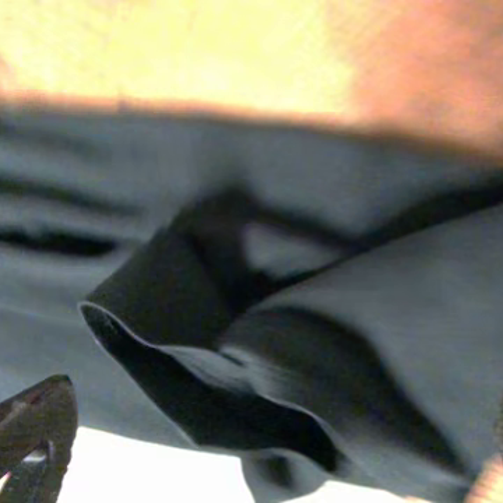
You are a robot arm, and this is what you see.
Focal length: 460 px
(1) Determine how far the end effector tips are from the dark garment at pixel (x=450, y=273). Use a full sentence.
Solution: The distance separating the dark garment at pixel (x=450, y=273) from the fingertips is 11.0 cm.
